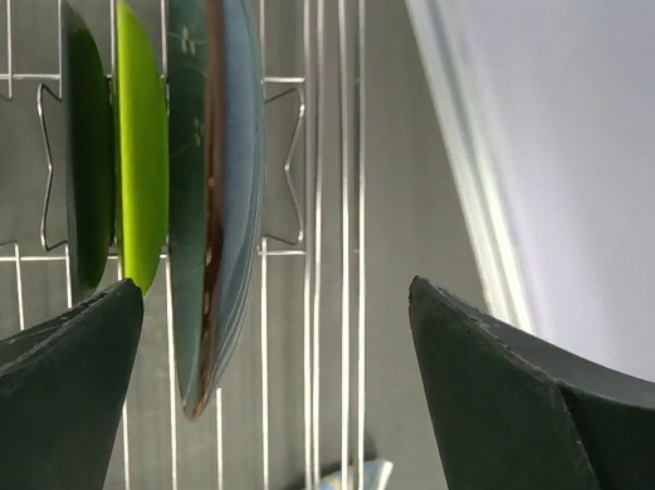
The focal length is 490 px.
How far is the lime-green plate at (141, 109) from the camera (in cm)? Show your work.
Physical size ≈ 11.2 cm
Edges: (139, 20), (144, 292)
Apparent size = √((144 − 139)² + (292 − 20)²) = 272 px
Distance = focal length × physical size ÷ apparent size = 490 × 11.2 ÷ 272 = 20.2 cm
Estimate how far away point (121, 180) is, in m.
0.181
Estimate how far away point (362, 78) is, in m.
0.333
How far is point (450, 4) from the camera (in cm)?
37.0
